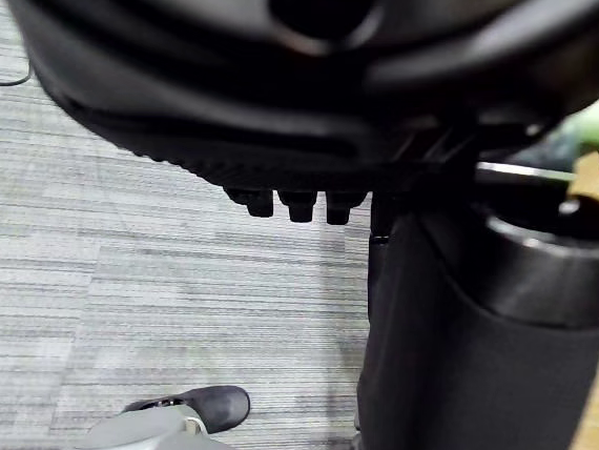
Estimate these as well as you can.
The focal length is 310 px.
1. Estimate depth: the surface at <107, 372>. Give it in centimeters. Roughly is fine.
around 55 centimeters
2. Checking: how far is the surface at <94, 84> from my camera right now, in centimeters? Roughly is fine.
around 5 centimeters
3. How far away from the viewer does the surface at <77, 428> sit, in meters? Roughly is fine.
around 0.51 meters
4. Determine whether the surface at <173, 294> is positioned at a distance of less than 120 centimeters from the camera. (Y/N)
Y
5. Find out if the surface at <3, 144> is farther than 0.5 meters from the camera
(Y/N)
Y
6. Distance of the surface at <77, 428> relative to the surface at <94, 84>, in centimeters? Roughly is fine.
around 66 centimeters
